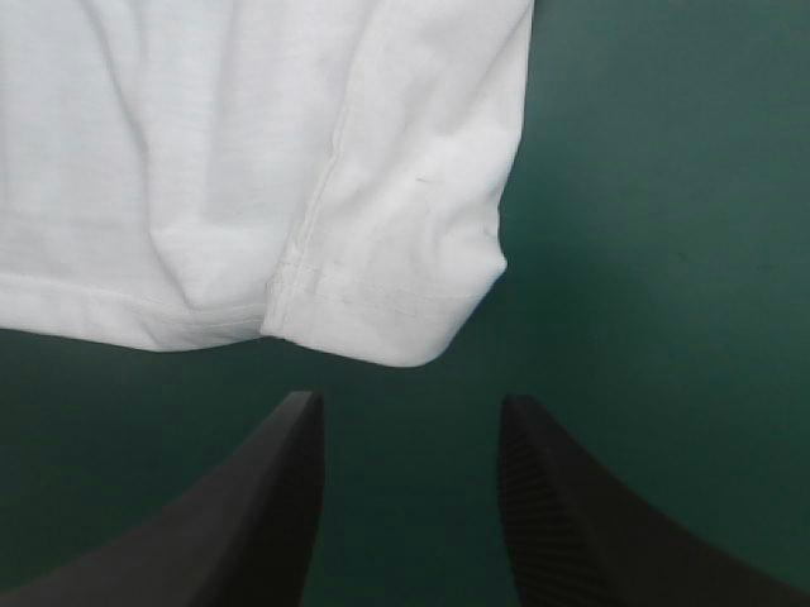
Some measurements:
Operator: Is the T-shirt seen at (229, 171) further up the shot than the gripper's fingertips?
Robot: yes
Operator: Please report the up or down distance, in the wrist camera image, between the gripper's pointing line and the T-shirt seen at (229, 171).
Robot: 30 mm up
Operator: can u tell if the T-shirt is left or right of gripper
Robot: left
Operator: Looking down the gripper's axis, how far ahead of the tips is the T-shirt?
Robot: approximately 111 mm
